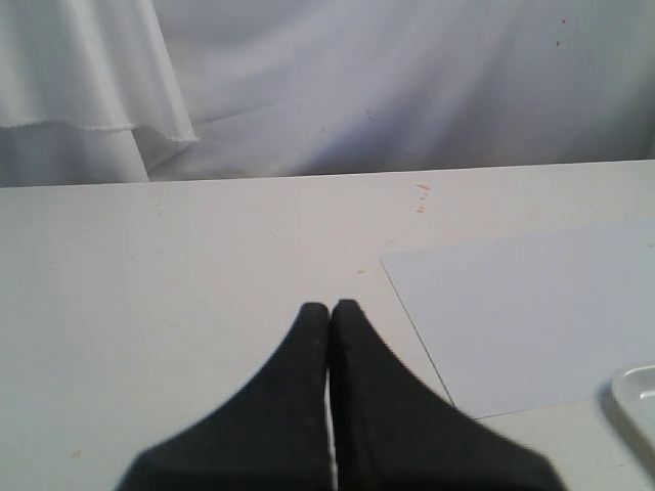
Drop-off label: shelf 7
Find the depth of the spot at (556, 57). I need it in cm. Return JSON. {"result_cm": 77.1}
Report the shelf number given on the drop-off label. The drop-off label gives shelf 7.
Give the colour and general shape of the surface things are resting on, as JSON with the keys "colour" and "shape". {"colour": "off-white", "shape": "flat"}
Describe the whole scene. A dark gripper reaches in from the bottom over a mostly bare, pale surface with a few small orange-brown marks. A plain flat rectangular sheet lies on the right, with the rounded edge of a light-coloured object beside it at the frame's edge. Pale, fabric-like material hangs behind.
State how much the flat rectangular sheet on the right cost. The photo can't show what the sheet cost, so I can't tell.
